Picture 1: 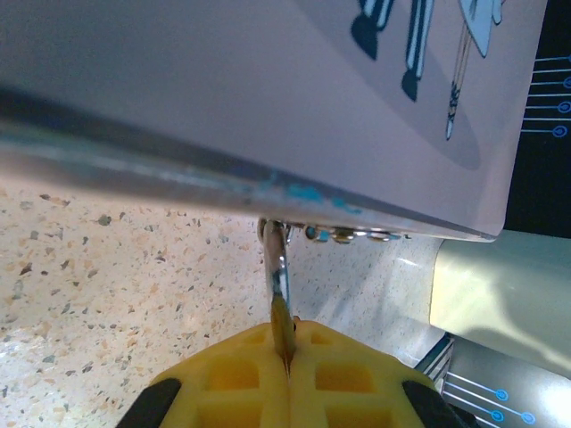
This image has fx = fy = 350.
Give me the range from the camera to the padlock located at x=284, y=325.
7.2 centimetres.

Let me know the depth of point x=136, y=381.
12.2 centimetres.

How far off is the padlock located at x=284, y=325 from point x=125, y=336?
7.1 centimetres.

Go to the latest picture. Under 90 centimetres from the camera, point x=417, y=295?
Yes.

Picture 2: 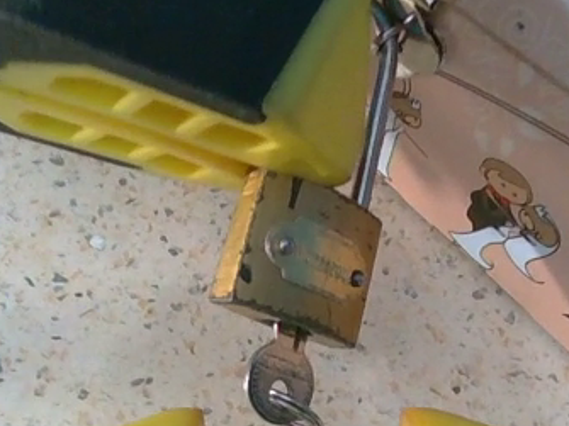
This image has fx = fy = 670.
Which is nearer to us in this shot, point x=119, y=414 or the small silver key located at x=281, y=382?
The small silver key located at x=281, y=382.

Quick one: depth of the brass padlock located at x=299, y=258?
11.6 centimetres.

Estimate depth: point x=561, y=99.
12.8 centimetres.

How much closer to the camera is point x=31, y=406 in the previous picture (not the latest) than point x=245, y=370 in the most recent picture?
6.7 centimetres.

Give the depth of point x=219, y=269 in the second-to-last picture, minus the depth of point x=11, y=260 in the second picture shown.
-3.0 centimetres.

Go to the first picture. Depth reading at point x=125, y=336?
11.5 centimetres.

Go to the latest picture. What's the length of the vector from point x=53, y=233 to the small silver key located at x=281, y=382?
9.0 centimetres.

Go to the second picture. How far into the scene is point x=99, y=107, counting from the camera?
9.8 centimetres.

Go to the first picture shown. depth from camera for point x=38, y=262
9.2 centimetres.

